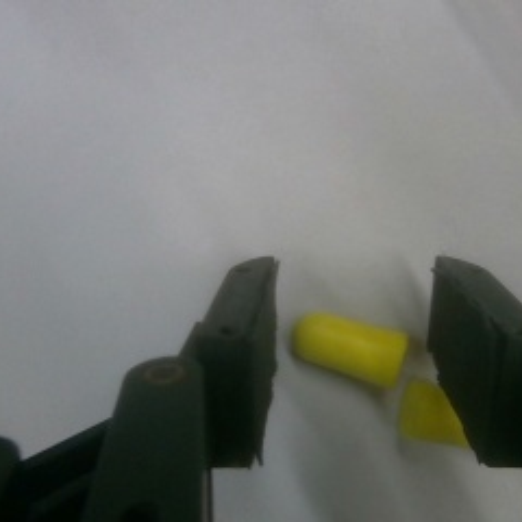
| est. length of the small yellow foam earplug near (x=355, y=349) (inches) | 0.9 |
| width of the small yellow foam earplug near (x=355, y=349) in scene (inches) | 0.4 |
